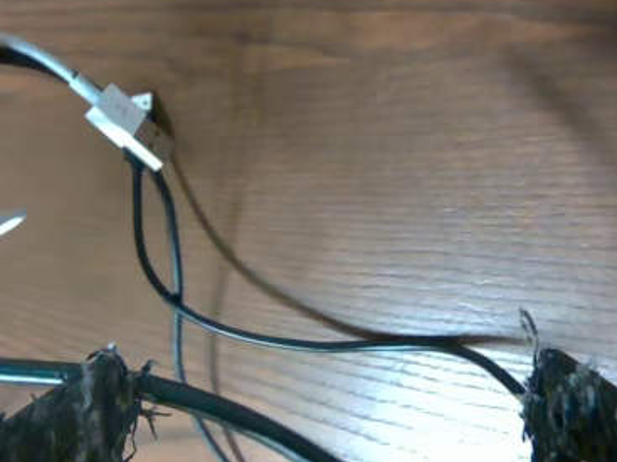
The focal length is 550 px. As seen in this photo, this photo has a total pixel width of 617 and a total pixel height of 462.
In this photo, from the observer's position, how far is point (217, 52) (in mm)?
271

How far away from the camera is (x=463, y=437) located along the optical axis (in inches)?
8.73

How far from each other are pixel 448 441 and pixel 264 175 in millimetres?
142

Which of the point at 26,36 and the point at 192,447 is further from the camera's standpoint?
the point at 26,36

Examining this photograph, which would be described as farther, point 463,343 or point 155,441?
point 155,441

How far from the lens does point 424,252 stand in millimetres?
224

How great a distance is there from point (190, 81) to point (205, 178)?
52 mm

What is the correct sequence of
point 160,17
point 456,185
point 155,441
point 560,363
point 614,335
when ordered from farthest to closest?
1. point 155,441
2. point 160,17
3. point 456,185
4. point 614,335
5. point 560,363

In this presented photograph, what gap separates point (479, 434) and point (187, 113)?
20.4cm

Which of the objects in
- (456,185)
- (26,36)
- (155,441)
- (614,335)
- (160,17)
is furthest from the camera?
(26,36)

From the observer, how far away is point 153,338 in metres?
0.307

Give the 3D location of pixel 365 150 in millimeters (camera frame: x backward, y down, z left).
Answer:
(-234, -35, -25)

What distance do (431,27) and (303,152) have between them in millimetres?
77

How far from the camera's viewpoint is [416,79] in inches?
8.69

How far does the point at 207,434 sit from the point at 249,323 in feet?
0.223

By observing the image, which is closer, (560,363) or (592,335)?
(560,363)

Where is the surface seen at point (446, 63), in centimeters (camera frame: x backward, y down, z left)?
(-21.4, -6.7, -5.5)

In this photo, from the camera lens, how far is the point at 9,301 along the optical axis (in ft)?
1.229

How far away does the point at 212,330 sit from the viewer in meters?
0.283

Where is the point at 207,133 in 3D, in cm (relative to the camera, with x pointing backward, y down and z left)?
(-27.8, -5.0, 5.1)

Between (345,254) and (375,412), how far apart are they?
2.75 inches

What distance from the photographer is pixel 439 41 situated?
0.215 meters

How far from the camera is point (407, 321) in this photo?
230mm
